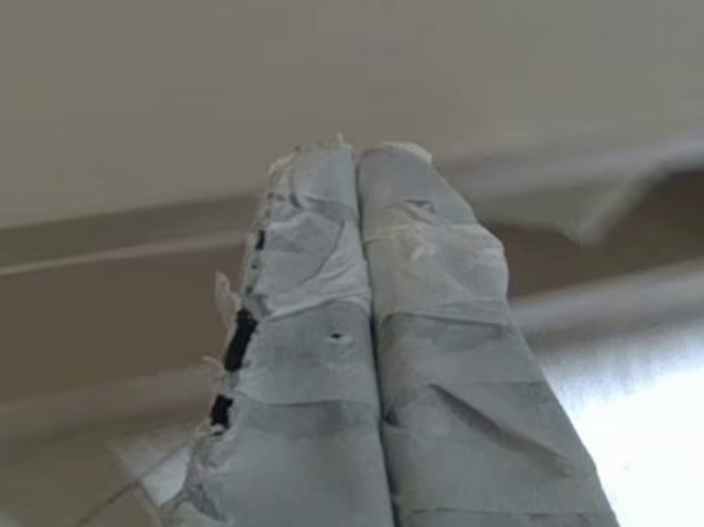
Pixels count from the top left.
Depth check: which is nearer the camera, point x=666, y=147 or point x=48, y=170?
Point x=48, y=170.
Is point x=442, y=53 further back in the scene than point x=63, y=234? True or false?
True.
Could you estimate how far point x=668, y=145 is from the camera (cm)?
Around 26.2 centimeters.
If you measured straight from point x=48, y=170 to point x=442, y=53 with a ruler, what would you get (cm)?
Around 9.3 centimeters.
From where this photo was taken, how far away is point x=238, y=112 (cm)?
Around 22.0 centimeters.
